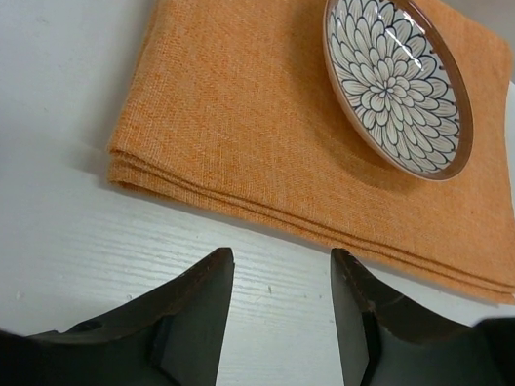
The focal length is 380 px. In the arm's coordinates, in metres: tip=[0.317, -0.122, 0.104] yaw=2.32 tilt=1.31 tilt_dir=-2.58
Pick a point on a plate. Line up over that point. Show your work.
Plate: pixel (395, 78)
Going straight down, the gripper lands at: (195, 291)
Gap right in the image ≈ 0.181 m
Gap up in the image ≈ 0.228 m
Image right, in the arm's axes = (cos(yaw), sin(yaw)) = (cos(2.32), sin(2.32)) = (-0.681, 0.732)
Image up, in the arm's axes = (-sin(yaw), cos(yaw)) = (-0.732, -0.681)
Move = gap right × image right + gap up × image up = 0.181 × (-0.681, 0.732) + 0.228 × (-0.732, -0.681) = (-0.290, -0.023) m
New position = tip + move = (0.317, -0.122) + (-0.290, -0.023) = (0.027, -0.145) m
Length of the move = √((-0.290)² + (-0.023)²) = 0.291 m
Lined up already (within 0.02 m)? 0.291 ≥ 0.02, so no
